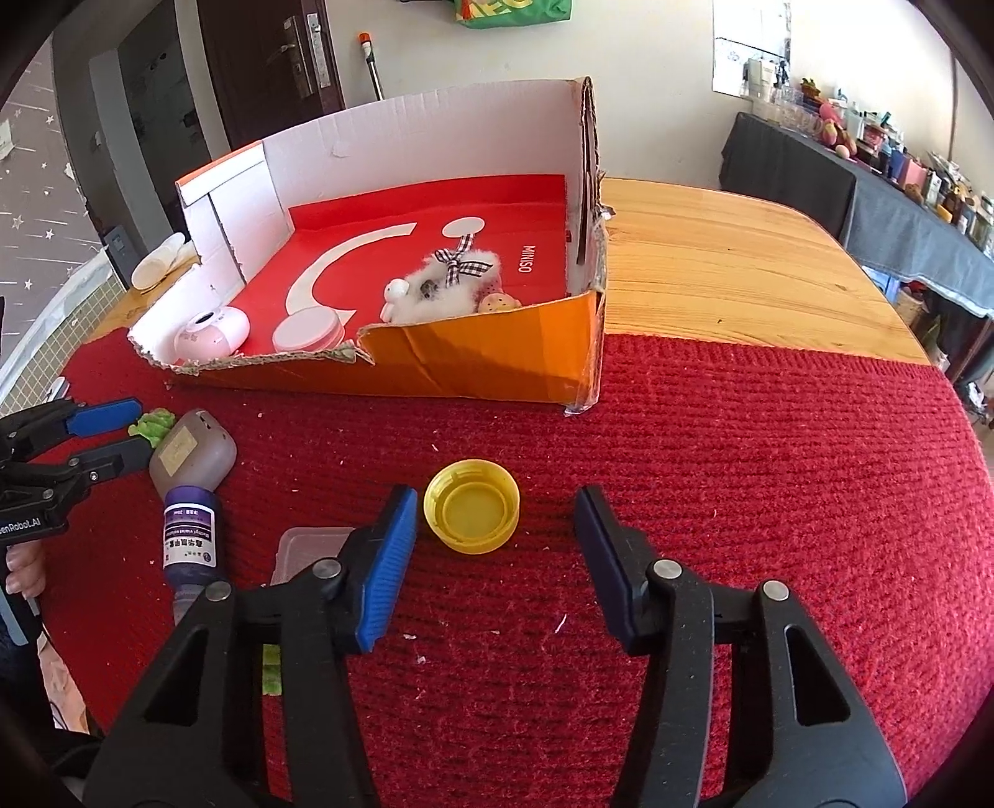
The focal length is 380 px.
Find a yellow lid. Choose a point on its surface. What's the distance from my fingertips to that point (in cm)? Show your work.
Where the fingertips would meet: pixel (497, 502), depth ≈ 12.9 cm
Yellow lid: pixel (471, 500), depth ≈ 12.6 cm
Forward = object depth - fingertip depth = 12.6 - 12.9 = -0.3 cm
Right of the fingertips ≈ -0.9 cm
Down from the fingertips ≈ -0.1 cm
Distance = sqrt(forward^2 + right^2 + down^2) = sqrt((-0.3)^2 + (-0.9)^2 + (-0.1)^2) = 1.0 cm
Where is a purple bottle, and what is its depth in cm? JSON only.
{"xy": [191, 534], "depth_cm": 10.0}
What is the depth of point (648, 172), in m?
1.08
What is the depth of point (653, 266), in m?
0.22
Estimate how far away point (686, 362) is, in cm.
16.0
